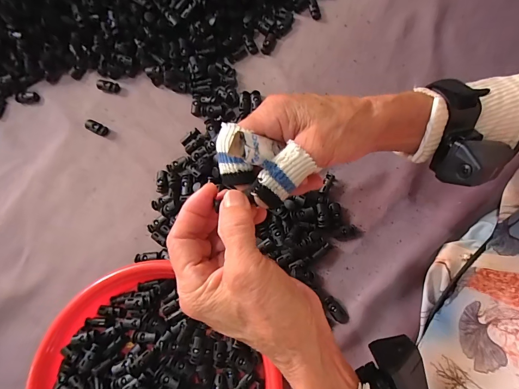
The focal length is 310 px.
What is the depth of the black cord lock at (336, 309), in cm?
34.4
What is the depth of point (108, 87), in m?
0.412
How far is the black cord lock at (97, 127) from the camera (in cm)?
40.3
